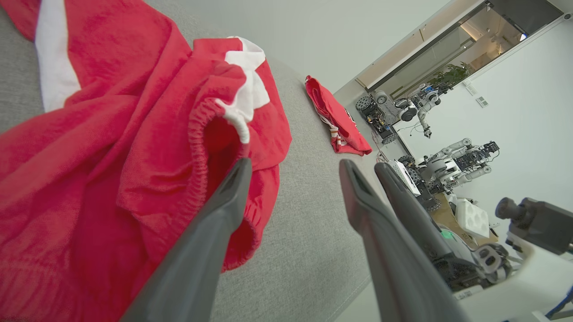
From where the picture was taken, the spot at pixel (364, 159) is about 0.58 m away.
The scene depth at the spot at pixel (90, 66) is 0.14 m.
The z-distance from the camera to the spot at pixel (456, 27) is 3.29 m.
